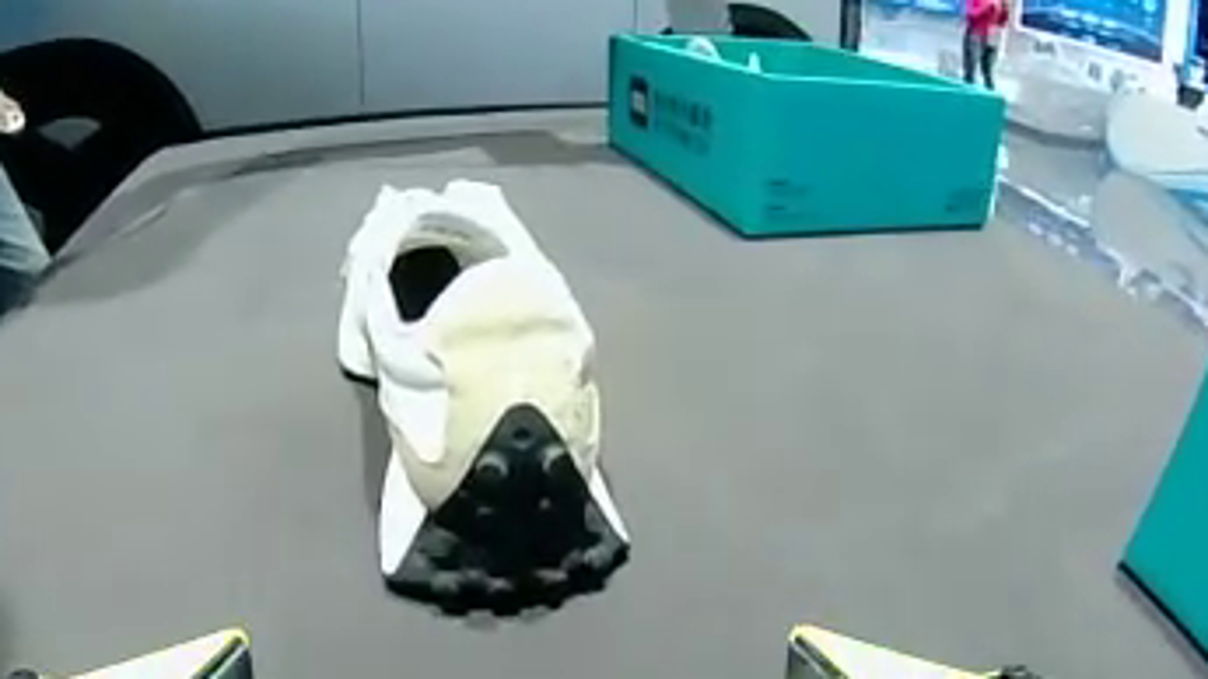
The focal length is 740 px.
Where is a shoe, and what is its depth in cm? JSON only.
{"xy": [481, 397], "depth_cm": 22.2}
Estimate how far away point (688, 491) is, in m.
0.318
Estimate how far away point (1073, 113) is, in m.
4.625
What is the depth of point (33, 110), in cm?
215.4
